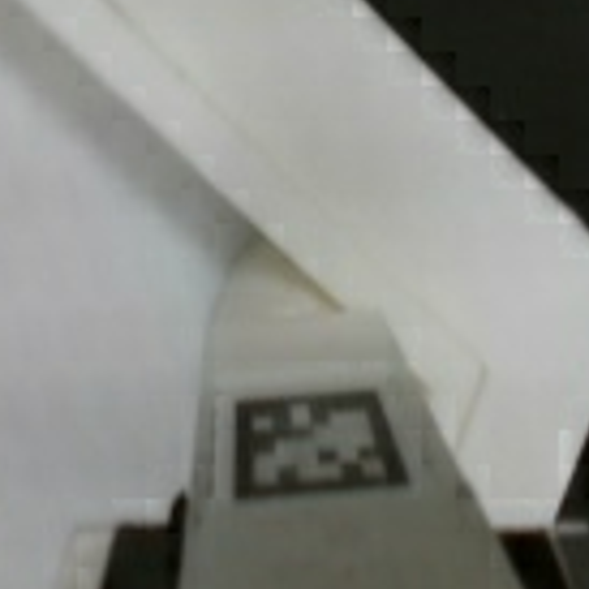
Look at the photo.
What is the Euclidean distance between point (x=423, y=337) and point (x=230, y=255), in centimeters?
The actual distance between point (x=423, y=337) and point (x=230, y=255) is close to 4.4 centimeters.
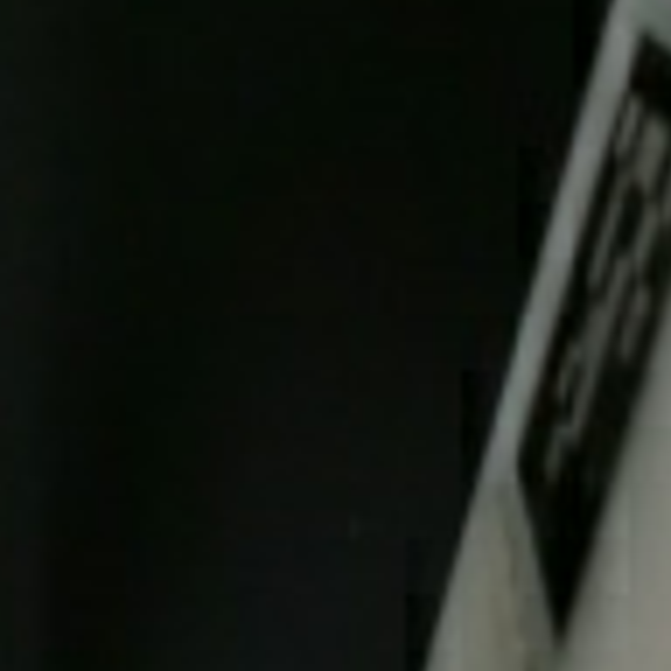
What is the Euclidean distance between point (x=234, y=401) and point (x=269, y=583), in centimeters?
The actual distance between point (x=234, y=401) and point (x=269, y=583) is close to 0.9 centimeters.
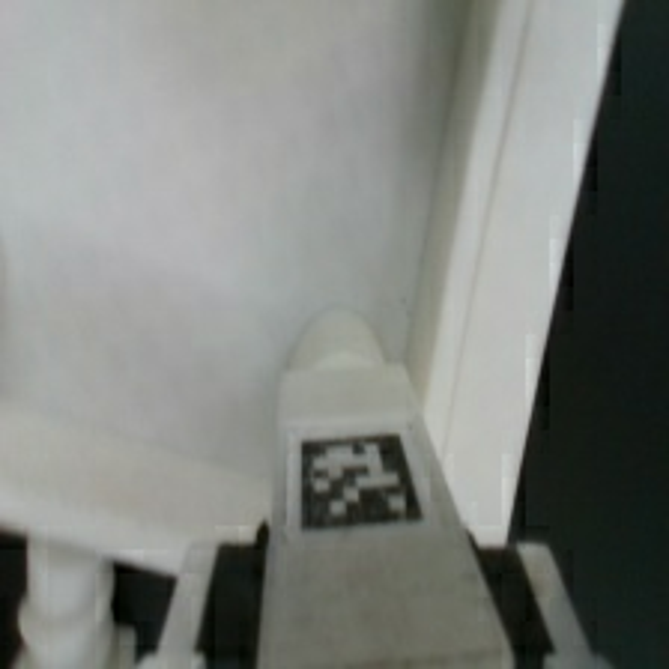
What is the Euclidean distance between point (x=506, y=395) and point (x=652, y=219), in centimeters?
The actual distance between point (x=506, y=395) and point (x=652, y=219) is close to 6.6 centimeters.
